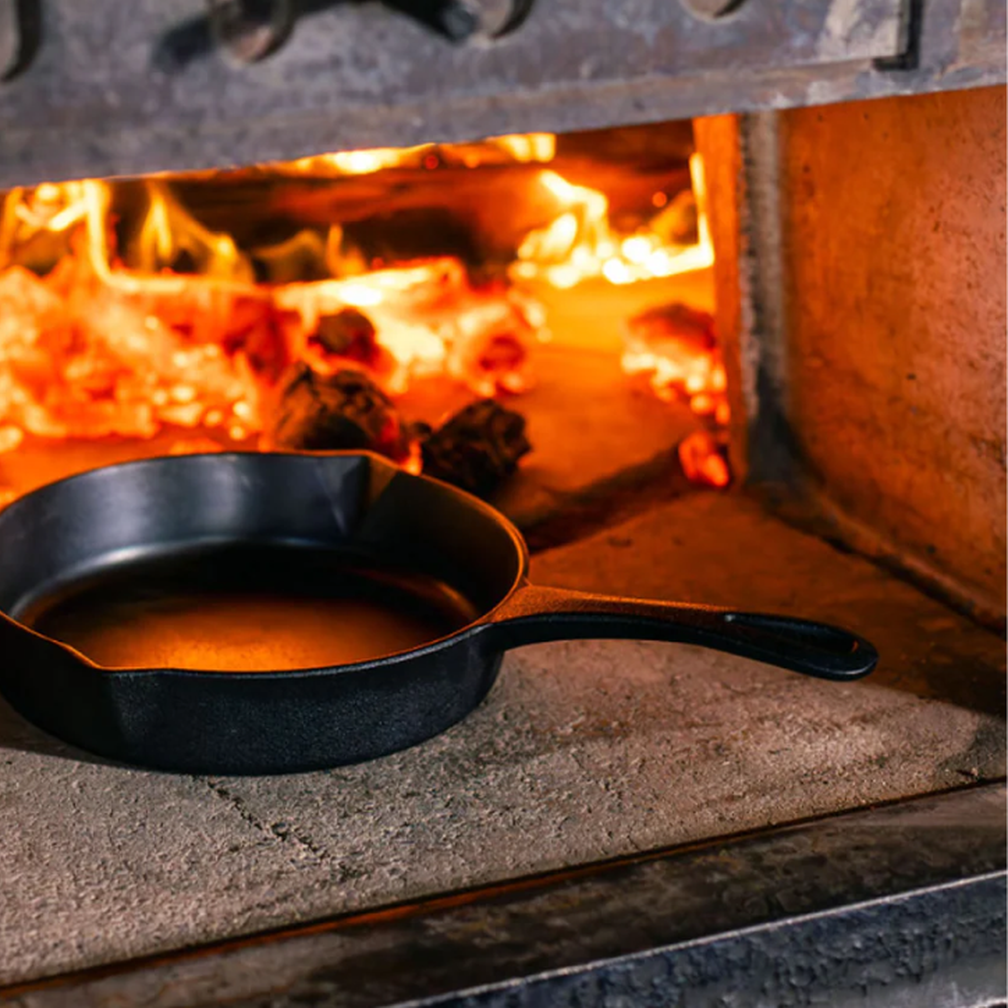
wondering how long the skillet handle at 684,628 is
(Unit: mm) Return JSON.
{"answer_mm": 159}
If you stretched a string from the skillet rim at 258,675 straight to the skillet handle at 684,628, how long would it be? (Unit: mm) Return JSON.
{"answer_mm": 177}
